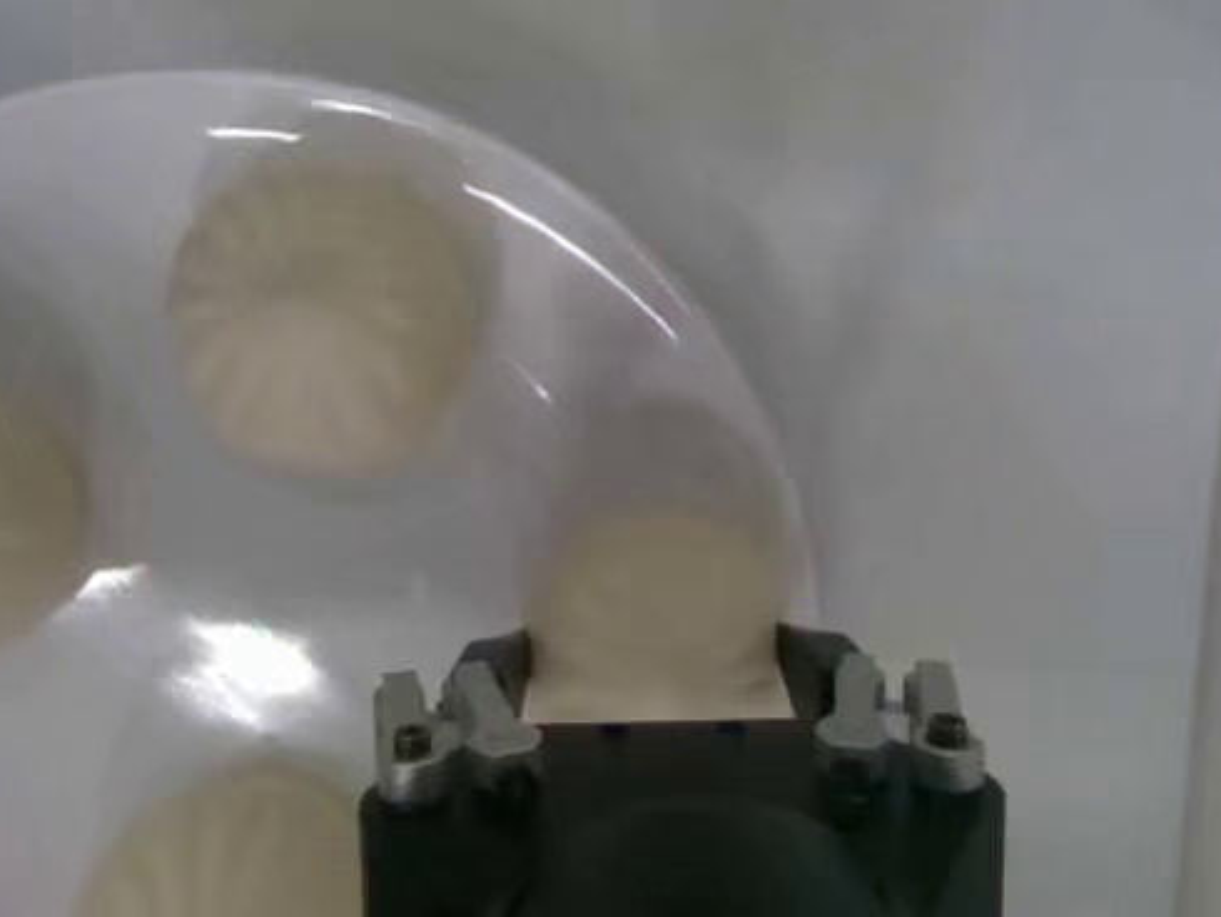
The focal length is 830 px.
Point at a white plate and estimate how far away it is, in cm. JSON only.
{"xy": [272, 586], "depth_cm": 26.5}
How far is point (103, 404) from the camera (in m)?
0.233
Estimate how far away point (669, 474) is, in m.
0.271
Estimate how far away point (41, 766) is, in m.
0.257
